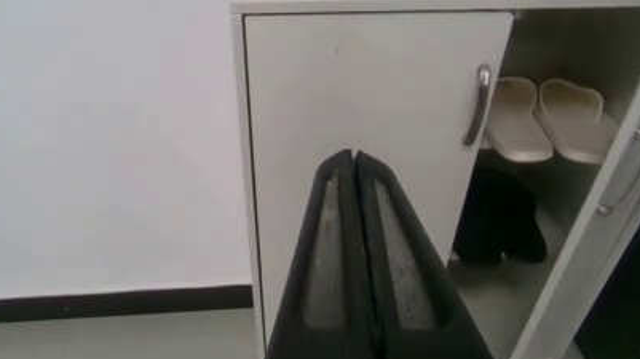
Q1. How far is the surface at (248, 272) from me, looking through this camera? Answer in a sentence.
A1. In this image, the depth of the surface at (248, 272) is roughly 1.057 m.

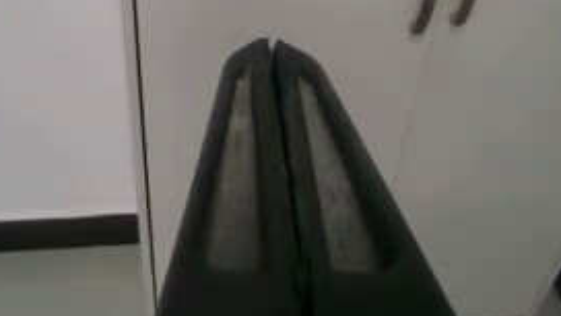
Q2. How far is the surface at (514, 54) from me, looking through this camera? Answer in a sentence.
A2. In this image, the depth of the surface at (514, 54) is roughly 0.605 m.

